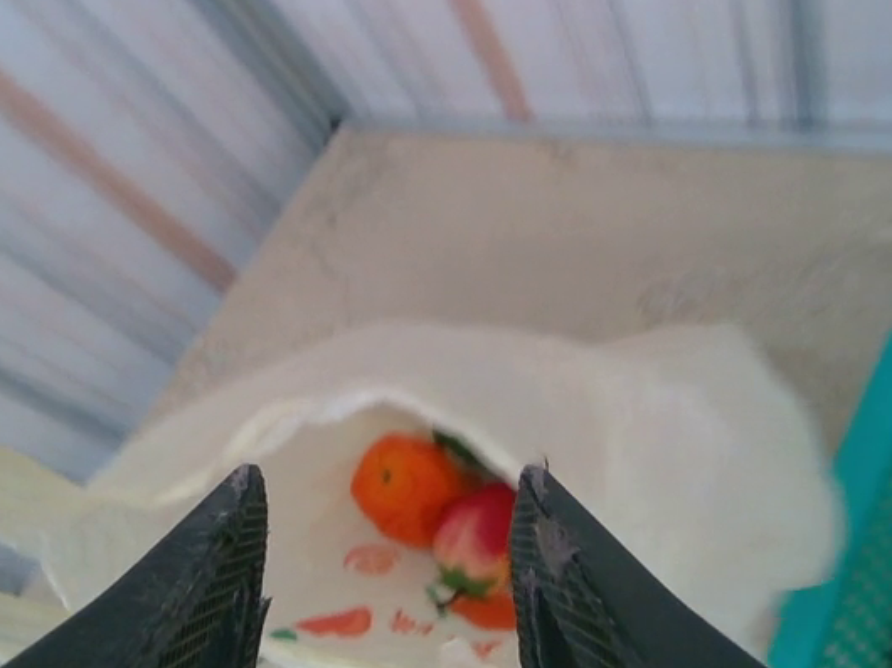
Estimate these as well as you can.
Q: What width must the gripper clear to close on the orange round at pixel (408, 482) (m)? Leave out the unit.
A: 0.063
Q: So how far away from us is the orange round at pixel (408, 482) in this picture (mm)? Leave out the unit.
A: 419
